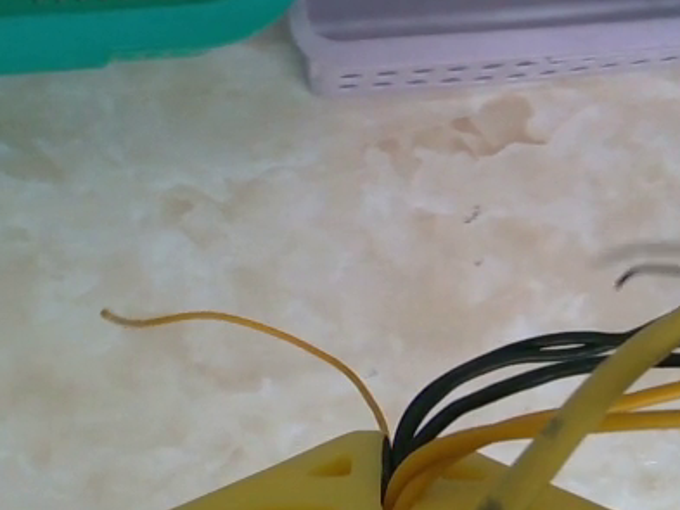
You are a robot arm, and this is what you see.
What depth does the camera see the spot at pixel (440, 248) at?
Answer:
I'd estimate 0.306 m.
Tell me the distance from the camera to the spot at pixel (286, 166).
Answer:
0.304 m, roughly.
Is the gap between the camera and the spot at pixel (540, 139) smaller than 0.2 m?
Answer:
no
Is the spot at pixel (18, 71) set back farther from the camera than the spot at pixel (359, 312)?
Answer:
no
